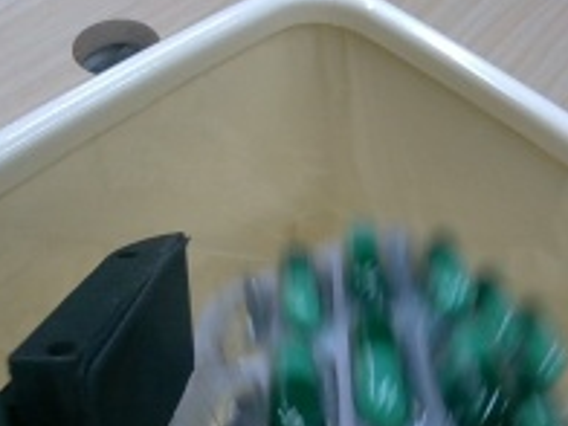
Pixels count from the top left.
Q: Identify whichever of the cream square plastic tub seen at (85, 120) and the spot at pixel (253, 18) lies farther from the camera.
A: The spot at pixel (253, 18) is further.
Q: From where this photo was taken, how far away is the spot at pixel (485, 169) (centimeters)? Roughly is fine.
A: The spot at pixel (485, 169) sits about 18 centimeters away.
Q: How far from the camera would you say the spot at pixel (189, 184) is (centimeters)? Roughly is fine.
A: Roughly 20 centimeters.
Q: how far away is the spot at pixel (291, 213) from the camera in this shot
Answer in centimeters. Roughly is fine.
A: 25 centimeters or so.
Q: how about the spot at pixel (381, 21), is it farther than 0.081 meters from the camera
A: yes
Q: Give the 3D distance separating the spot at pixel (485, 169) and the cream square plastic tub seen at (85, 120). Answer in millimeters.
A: It comes to 111 millimeters.
